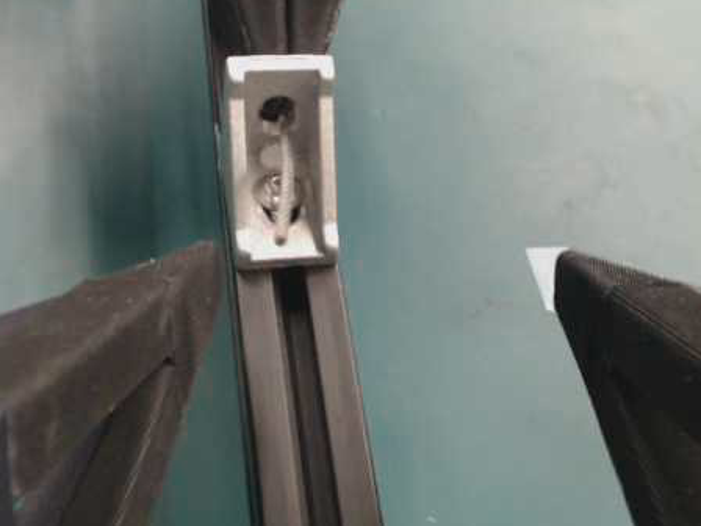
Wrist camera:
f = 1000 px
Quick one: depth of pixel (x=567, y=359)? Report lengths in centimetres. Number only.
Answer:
22.1
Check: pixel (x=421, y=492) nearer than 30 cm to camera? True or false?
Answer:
True.
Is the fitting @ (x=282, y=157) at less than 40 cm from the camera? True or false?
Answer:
True.
